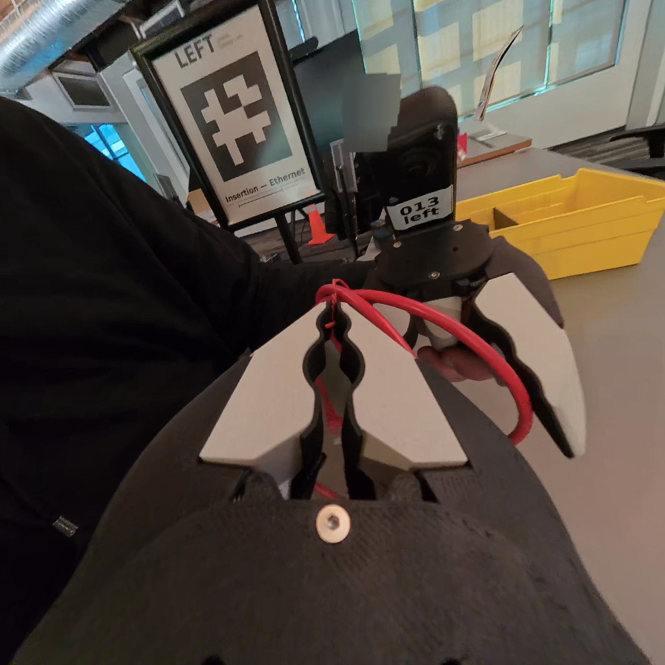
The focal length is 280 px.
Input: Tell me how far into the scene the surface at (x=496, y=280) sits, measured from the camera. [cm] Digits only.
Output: 15.7
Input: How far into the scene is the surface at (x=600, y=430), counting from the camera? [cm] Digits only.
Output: 24.0
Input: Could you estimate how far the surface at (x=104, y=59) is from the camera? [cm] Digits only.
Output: 404.0
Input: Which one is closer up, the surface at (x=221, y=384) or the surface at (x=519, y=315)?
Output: surface at (x=221, y=384)
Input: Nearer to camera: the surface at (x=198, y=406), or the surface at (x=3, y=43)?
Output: surface at (x=198, y=406)
